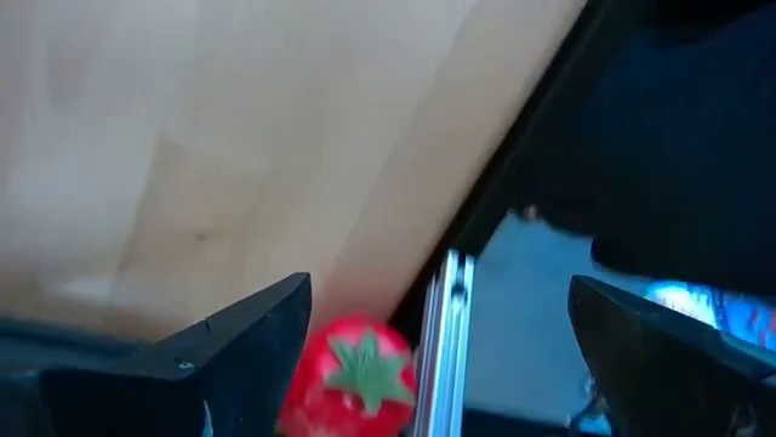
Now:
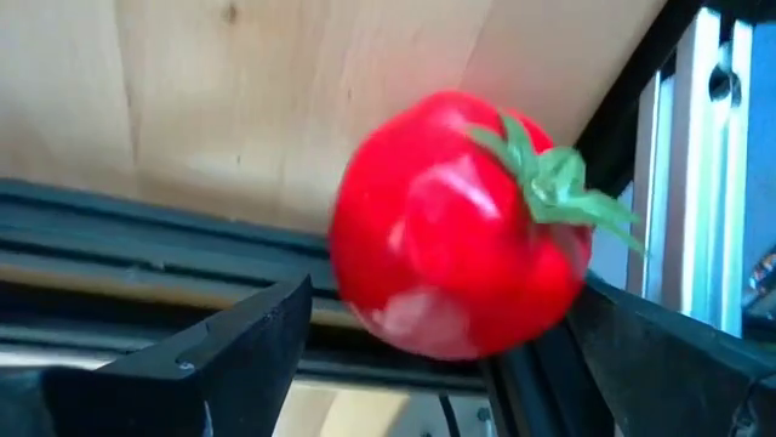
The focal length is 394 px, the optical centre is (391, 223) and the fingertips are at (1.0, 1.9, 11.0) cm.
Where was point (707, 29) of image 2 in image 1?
[452, 261]
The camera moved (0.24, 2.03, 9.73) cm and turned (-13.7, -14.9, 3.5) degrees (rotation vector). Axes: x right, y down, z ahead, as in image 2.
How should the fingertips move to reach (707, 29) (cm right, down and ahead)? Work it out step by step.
Same point in image 1: (452, 261)
Lens distortion: small
Without the rotation = (452, 261) rotated by (13.7, 14.9, -3.5) degrees = (565, 158)
Disparity in x = 565 - 707 = -142 px
Pixels from centre = 565 - 391 = 174 px
Depth = (focal length * move right - pixels from centre * move ahead) / disparity = (394 * 0.24 - 174 * 9.73) / (-142) = (94.56 - 1693.02) / (-142) = -1598.46 / (-142) = 11.3 cm
Right of the camera = (x - centre x) * depth / focal length = (707 - 391) * 11.3 / 394 = 9.1 cm
Down from the camera = (y - centre y) * depth / focal length = (29 - 223) * 11.3 / 394 = -5.6 cm
Offset = (right, down, depth) - fingertips = (9.1, -5.6, 11.3) - (1.0, 1.9, 11.0) = (8.1, -7.5, 0.3) cm
Between the fingers? no
